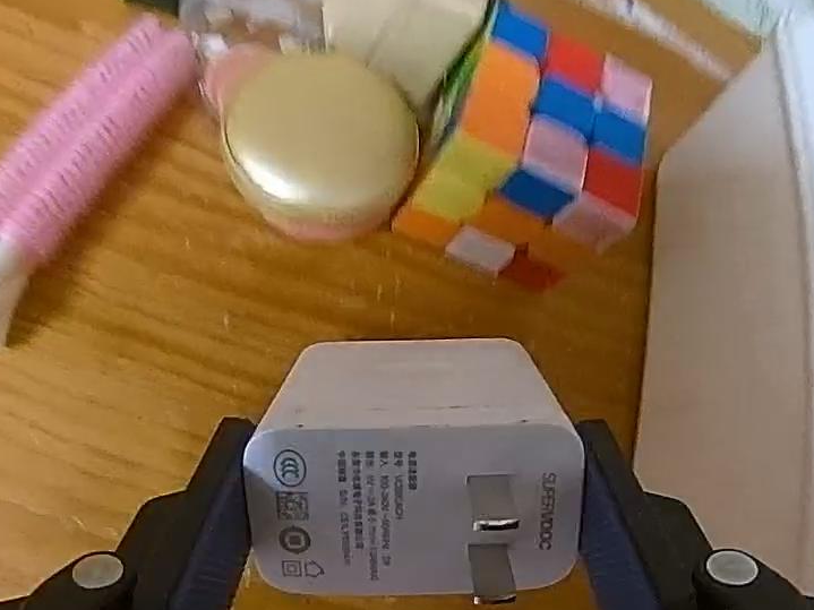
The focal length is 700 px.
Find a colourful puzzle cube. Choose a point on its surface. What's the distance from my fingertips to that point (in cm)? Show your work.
Where the fingertips would meet: at (407, 437), depth ≈ 13.1 cm
Colourful puzzle cube: at (530, 181), depth ≈ 17.7 cm
Ahead = object depth − fingertip depth = 17.7 − 13.1 = 4.6 cm
Right of the fingertips ≈ 3.2 cm
Down from the fingertips ≈ -5.4 cm
Total distance = √(ahead² + right² + down²) = √(4.6² + 3.2² + (-5.4)²) = 7.8 cm
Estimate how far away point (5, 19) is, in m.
0.199
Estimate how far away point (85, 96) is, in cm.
17.5
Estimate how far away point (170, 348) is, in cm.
17.9
